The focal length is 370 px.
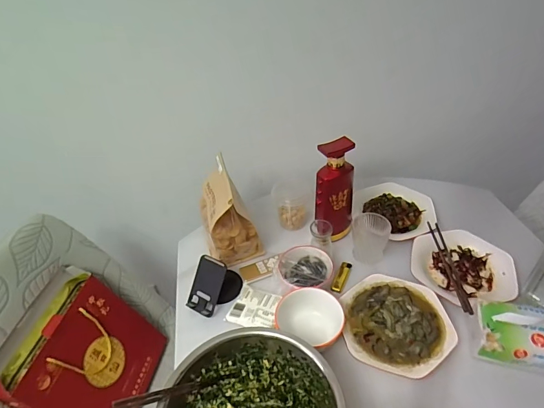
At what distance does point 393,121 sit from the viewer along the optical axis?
163.1 cm

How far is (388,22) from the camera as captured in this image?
5.004 feet

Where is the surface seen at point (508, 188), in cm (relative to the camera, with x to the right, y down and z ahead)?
(90.6, -5.8, 141.6)

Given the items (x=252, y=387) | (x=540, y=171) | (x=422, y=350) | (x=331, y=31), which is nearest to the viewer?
(x=252, y=387)

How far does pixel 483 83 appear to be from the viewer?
1435 millimetres

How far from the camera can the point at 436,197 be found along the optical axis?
3.592 ft

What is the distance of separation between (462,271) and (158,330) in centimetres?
79.0

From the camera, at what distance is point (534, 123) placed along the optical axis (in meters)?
1.334

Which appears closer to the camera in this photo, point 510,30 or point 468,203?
point 468,203

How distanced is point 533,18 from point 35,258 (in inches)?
66.01

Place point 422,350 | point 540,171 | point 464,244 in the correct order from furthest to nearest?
point 540,171, point 464,244, point 422,350

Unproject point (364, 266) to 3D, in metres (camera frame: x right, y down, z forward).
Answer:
(0.211, 0.145, 0.847)

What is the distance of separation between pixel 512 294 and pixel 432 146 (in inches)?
38.69

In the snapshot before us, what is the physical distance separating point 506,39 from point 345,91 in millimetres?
613

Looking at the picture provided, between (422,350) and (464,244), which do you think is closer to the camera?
(422,350)

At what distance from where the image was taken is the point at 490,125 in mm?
1447

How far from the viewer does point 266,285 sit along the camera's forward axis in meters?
0.799

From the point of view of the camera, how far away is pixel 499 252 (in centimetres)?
81.8

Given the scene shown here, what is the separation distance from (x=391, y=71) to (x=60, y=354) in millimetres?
1533

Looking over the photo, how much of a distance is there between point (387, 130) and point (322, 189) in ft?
3.154

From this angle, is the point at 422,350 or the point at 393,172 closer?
the point at 422,350

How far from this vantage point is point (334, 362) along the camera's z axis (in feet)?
2.123

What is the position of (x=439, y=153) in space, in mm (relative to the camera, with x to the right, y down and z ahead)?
(720, -215, 1585)
